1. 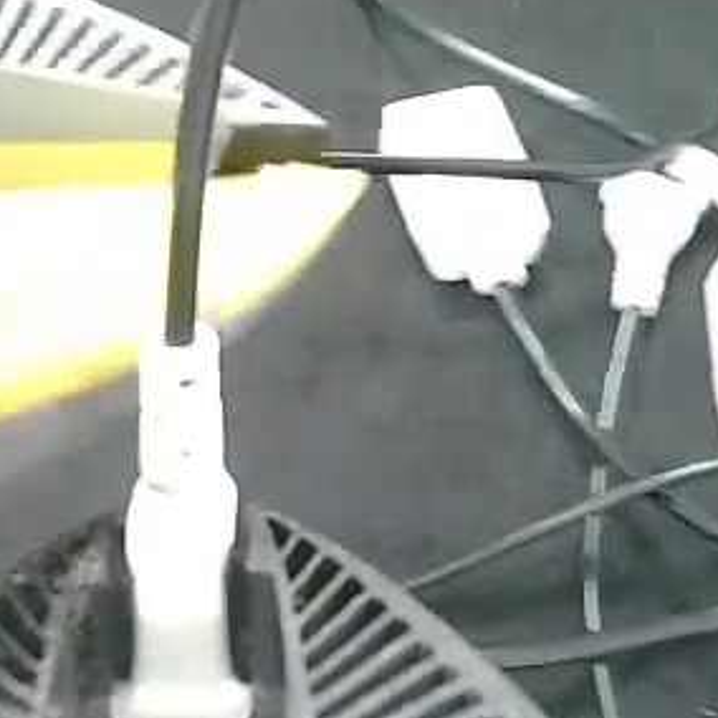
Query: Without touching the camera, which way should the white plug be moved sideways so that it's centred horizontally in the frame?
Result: Left.
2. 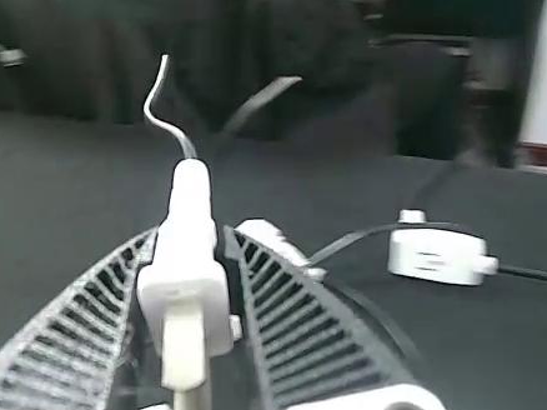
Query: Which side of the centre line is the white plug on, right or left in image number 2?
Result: Right.
